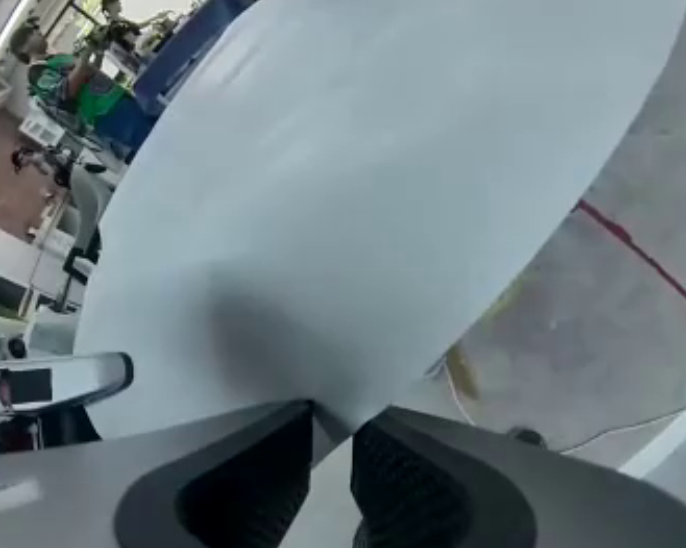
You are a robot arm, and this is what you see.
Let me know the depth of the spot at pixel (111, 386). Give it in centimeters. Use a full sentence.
Seen from the camera, the spot at pixel (111, 386) lies at a depth of 15 cm.

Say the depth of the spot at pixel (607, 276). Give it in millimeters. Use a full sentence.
From where the picture was taken, the spot at pixel (607, 276) is about 616 mm away.

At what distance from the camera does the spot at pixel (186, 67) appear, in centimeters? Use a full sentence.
In camera coordinates, the spot at pixel (186, 67) has a depth of 156 cm.

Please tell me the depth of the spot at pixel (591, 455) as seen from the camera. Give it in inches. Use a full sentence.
Seen from the camera, the spot at pixel (591, 455) lies at a depth of 20 in.

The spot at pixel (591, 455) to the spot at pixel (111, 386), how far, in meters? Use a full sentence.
The spot at pixel (111, 386) lies at a distance from the spot at pixel (591, 455) of about 0.79 m.

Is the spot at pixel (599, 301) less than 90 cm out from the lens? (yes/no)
yes

